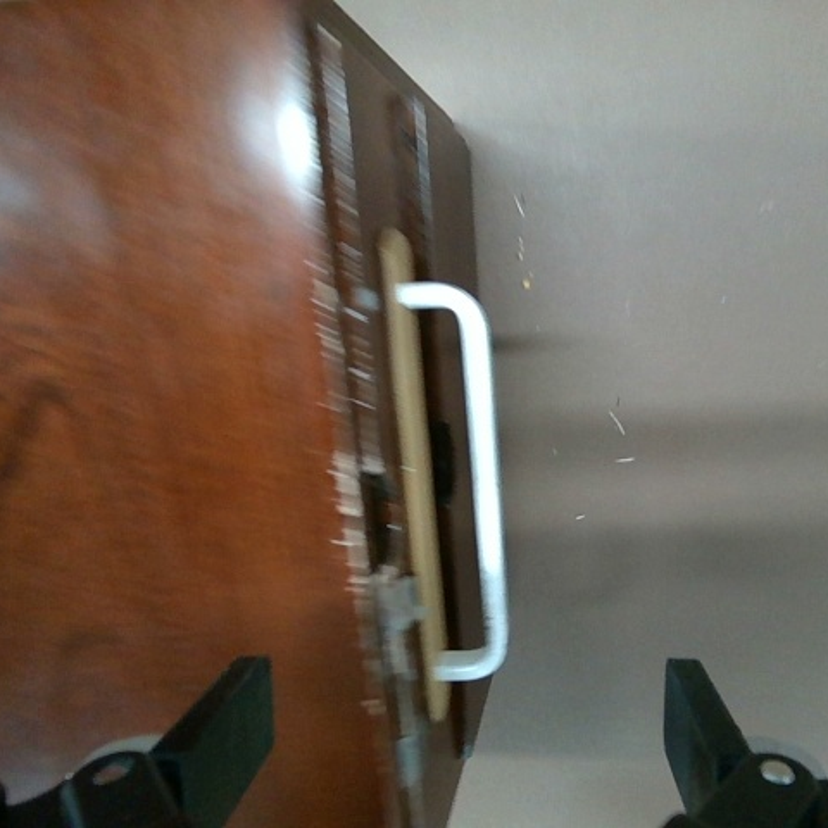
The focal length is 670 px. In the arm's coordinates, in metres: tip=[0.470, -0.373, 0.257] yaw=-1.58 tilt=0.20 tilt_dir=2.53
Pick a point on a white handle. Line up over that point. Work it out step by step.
White handle: at (459, 664)
Going straight down, the gripper lands at: (544, 414)
Offset right in the image ≈ -0.024 m
Offset up in the image ≈ -0.065 m
Image right, in the arm's axes = (cos(yaw), sin(yaw)) = (cos(-1.58), sin(-1.58)) = (-0.009, -1.000)
Image up, in the arm's axes = (-sin(yaw), cos(yaw)) = (1.000, -0.009)
Move = offset right * image right + offset up * image up = -0.024 * (-0.009, -1.000) + (-0.065) * (1.000, -0.009) = (-0.065, 0.025) m
Goal = tip + move = (0.470, -0.373) + (-0.065, 0.025) = (0.405, -0.348) m
Length of the move = sqrt((-0.065)^2 + 0.025^2) = 0.070 m
Lined up before moving (within 0.02 m)? 0.070 >= 0.02, so no
